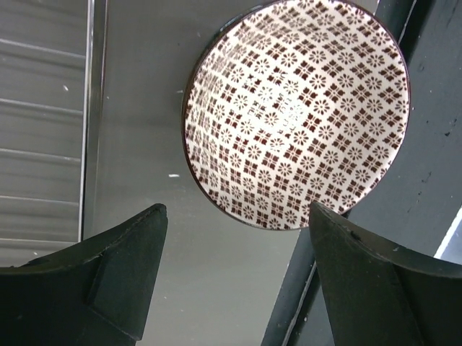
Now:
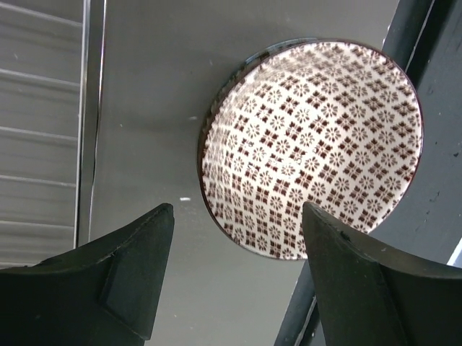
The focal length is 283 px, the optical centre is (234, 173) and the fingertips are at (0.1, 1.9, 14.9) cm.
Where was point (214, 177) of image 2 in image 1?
[198, 142]
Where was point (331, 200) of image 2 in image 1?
[320, 172]
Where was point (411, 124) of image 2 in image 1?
[398, 89]
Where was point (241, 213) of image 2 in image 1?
[228, 182]
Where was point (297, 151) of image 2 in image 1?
[286, 125]
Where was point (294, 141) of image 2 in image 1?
[282, 114]
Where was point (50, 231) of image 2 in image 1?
[53, 211]
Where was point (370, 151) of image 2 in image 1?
[359, 122]
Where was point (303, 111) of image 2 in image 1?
[291, 82]
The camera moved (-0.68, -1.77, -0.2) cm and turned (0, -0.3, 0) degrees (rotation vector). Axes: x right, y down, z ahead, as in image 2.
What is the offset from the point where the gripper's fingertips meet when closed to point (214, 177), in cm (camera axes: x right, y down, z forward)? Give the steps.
In image 1: (198, 142)
Lens distortion: small
With the camera's turn undone = (198, 142) rotated by (0, 0.3, 0) degrees = (200, 142)
Shift in y = 142 - 177 = -35 px
Pixels from centre = 142 - 173 = -31 px
Depth = (focal length * move down - pixels from centre * move ahead) / shift = (283 * (-1.77) - (-31) * (-0.2)) / (-35) = (-500.91 - 6.2) / (-35) = -507.11 / (-35) = 14.5 cm
Right of the camera = (x - centre x) * depth / focal length = (214 - 234) * 14.5 / 283 = -1.0 cm
Down from the camera = (y - centre y) * depth / focal length = (177 - 173) * 14.5 / 283 = 0.2 cm
From the fingertips = (right, down, depth) - fingertips = (-1.0, 0.2, 14.5) - (0.1, 1.9, 14.9) = (-1.1, -1.7, -0.4) cm
Between the fingers? maybe
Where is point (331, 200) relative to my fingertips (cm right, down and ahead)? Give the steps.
In image 1: (320, 172)
Lens distortion: small
With the camera's turn undone = (320, 172) rotated by (0, 0.3, 0) degrees = (322, 172)
Shift in y = 172 - 200 = -28 px
Pixels from centre = 172 - 173 = -1 px
Depth = (focal length * move down - pixels from centre * move ahead) / shift = (283 * (-1.77) - (-1) * (-0.2)) / (-28) = (-500.91 - 0.2) / (-28) = -501.11 / (-28) = 17.9 cm
Right of the camera = (x - centre x) * depth / focal length = (331 - 234) * 17.9 / 283 = 6.1 cm
Down from the camera = (y - centre y) * depth / focal length = (200 - 173) * 17.9 / 283 = 1.7 cm
From the fingertips = (right, down, depth) - fingertips = (6.1, 1.7, 17.9) - (0.1, 1.9, 14.9) = (6.0, -0.2, 3.0) cm
Between the fingers? no
